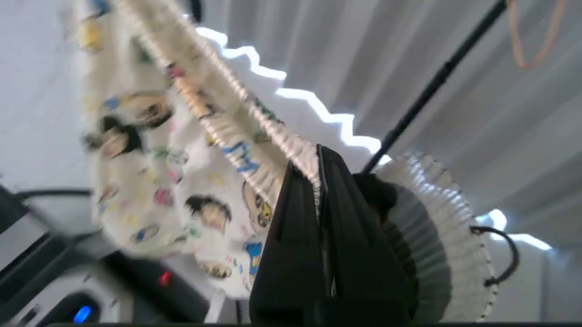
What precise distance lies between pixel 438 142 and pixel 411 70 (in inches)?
12.67

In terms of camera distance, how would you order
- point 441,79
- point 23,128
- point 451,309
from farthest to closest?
1. point 23,128
2. point 451,309
3. point 441,79

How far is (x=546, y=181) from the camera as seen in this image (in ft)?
3.242

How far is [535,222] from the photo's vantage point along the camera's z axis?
1153mm

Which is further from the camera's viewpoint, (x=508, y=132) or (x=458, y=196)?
(x=508, y=132)

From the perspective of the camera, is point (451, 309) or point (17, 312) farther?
point (451, 309)

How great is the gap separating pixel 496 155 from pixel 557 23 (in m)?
0.443

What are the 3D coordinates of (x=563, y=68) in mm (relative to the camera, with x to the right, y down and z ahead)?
(742, -255, 779)

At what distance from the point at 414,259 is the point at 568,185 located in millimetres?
597

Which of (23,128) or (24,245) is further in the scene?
(23,128)

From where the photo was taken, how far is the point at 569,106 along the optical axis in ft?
2.715

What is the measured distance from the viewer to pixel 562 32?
74.9 cm

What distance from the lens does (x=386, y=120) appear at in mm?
1199

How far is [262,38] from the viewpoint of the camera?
4.334 feet

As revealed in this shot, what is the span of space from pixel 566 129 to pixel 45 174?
1.710m

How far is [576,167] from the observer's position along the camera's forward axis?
915mm

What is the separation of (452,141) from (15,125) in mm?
1655

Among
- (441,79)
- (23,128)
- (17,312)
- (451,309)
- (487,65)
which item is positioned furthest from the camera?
(23,128)

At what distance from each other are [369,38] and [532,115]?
1.876ft

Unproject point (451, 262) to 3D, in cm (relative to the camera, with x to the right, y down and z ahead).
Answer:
(45.0, 27.5, 80.2)

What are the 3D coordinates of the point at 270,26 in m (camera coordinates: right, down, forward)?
(-0.079, -0.588, 1.261)

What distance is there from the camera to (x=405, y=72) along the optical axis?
1.037 metres

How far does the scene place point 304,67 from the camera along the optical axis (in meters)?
1.275
